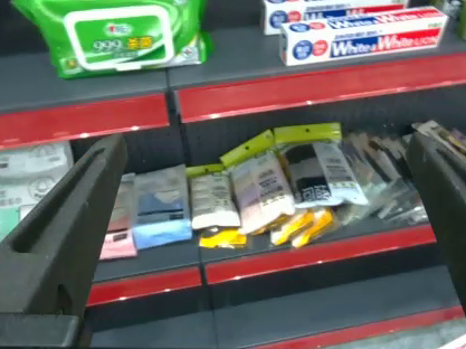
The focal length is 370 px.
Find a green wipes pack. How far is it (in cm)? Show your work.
Location: (116, 22)
Endpoints: (41, 30), (201, 16)
Span in pixels = √((201 - 41)² + (30 - 16)²) = 161 px
Physical span ≈ 18.1 cm
Distance = focal length · physical span / span in pixels = 370 · 18.1 / 161 = 41.6 cm
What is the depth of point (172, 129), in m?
0.822
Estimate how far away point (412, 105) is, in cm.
90.6
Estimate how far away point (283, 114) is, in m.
0.851
